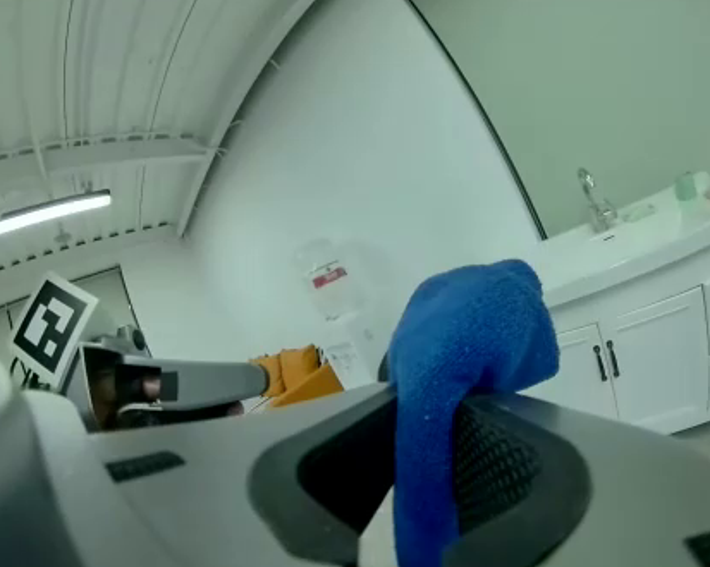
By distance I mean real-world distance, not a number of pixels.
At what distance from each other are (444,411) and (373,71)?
1.59 meters

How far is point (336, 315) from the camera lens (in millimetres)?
1535

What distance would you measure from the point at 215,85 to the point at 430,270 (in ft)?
7.60

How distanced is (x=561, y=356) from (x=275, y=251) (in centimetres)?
214.0

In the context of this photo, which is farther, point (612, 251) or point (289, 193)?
point (289, 193)

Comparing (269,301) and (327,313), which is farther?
(269,301)

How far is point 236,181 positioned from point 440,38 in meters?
2.15

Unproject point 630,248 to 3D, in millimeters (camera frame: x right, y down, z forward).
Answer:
(682, -74, 415)

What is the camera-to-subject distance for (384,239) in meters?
1.44

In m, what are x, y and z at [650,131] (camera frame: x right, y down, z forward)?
(1.152, -0.609, 0.493)

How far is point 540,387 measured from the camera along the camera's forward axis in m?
0.62

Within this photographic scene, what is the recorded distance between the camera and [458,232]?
1138mm

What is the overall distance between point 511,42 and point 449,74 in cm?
35.8

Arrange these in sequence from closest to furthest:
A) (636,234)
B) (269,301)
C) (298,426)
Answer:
1. (298,426)
2. (636,234)
3. (269,301)

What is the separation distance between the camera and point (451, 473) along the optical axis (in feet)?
0.29

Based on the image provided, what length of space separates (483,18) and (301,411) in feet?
5.32

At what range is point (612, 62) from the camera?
1.612ft

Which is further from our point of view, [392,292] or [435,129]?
[392,292]

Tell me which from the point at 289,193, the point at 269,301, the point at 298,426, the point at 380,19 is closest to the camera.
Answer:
the point at 298,426

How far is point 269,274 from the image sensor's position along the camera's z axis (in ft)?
7.99

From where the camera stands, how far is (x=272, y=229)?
218.5cm

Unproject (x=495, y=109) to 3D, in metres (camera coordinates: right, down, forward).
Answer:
(0.617, -0.818, 0.918)

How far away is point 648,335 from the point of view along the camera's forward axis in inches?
14.96
